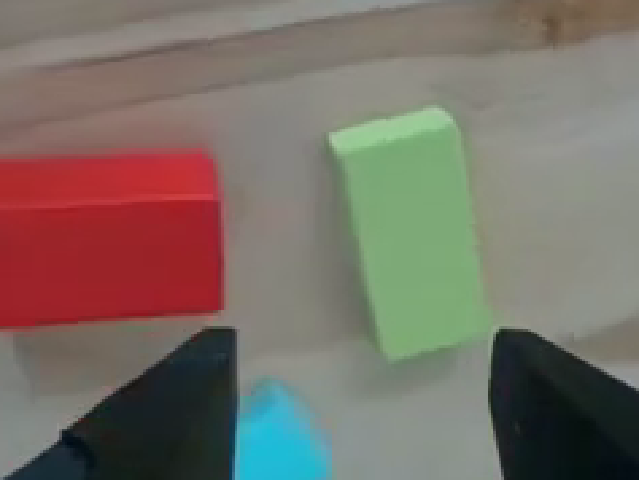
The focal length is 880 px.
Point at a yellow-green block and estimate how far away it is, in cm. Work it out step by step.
Pixel: (397, 155)
Endpoints: (357, 247), (473, 219)
Size in the image = √((473 - 357)² + (247 - 219)²) = 119 px
Actual size ≈ 3.1 cm
Distance = focal length × actual size / size in the image = 880 × 3.1 / 119 = 22.9 cm
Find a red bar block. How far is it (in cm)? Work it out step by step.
Pixel: (74, 238)
Endpoints: (72, 158), (80, 320)
Size in the image = √((80 - 72)² + (320 - 158)²) = 162 px
Actual size ≈ 3.7 cm
Distance = focal length × actual size / size in the image = 880 × 3.7 / 162 = 20.1 cm
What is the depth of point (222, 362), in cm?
9.4
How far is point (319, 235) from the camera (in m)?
0.227
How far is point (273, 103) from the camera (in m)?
0.211
